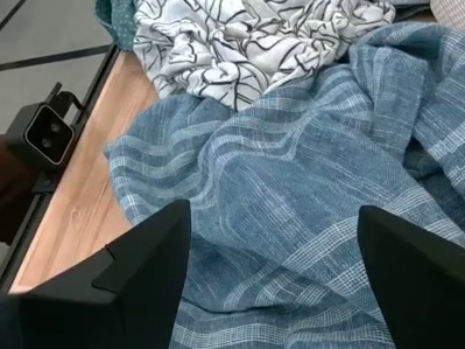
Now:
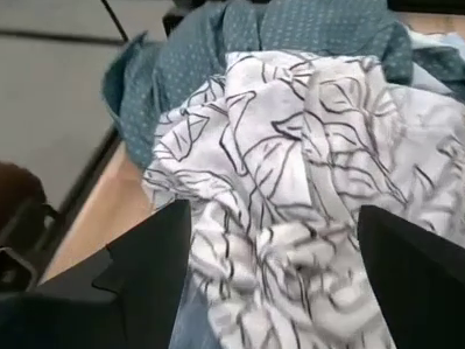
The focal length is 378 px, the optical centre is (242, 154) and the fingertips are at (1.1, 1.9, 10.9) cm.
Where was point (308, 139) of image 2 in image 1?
out of view
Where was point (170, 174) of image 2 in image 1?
[149, 30]
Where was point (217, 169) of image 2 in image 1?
[181, 16]
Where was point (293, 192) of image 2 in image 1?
[232, 6]
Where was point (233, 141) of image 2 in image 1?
out of view
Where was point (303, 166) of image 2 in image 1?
out of view
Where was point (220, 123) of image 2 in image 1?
out of view
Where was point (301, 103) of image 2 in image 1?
out of view
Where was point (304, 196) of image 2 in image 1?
[240, 6]
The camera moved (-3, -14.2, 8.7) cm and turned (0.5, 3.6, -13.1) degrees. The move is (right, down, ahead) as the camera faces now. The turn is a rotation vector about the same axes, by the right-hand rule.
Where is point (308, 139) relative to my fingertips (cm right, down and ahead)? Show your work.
Same point in image 1: out of view, so can't triangulate
Estimated depth: about 23.7 cm
Right of the camera = (x - centre x) * depth / focal length = (308 - 242) * 23.7 / 378 = 4.1 cm
Down from the camera = (y - centre y) * depth / focal length = (139 - 154) * 23.7 / 378 = -0.9 cm
From the fingertips = (right, down, depth) - fingertips = (4.1, -0.9, 23.7) - (1.1, 1.9, 10.9) = (3.0, -2.8, 12.8) cm
Between the fingers? no
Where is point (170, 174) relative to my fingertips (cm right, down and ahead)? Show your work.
Same point in image 1: (149, 30)
Lens distortion: small
With the camera's turn undone = (149, 30) rotated by (-0.5, -3.6, 13.1) degrees = (155, 11)
Shift in y = 11 - 174 = -163 px
Pixels from centre = 11 - 154 = -143 px
Depth = (focal length * move down - pixels from centre * move ahead) / shift = (378 * (-14.2) - (-143) * 8.7) / (-163) = (-5367.6 - (-1244.1)) / (-163) = -4123.5 / (-163) = 25.3 cm
Right of the camera = (x - centre x) * depth / focal length = (170 - 242) * 25.3 / 378 = -4.8 cm
Down from the camera = (y - centre y) * depth / focal length = (174 - 154) * 25.3 / 378 = 1.3 cm
From the fingertips = (right, down, depth) - fingertips = (-4.8, 1.3, 25.3) - (1.1, 1.9, 10.9) = (-5.9, -0.6, 14.4) cm
Between the fingers? no
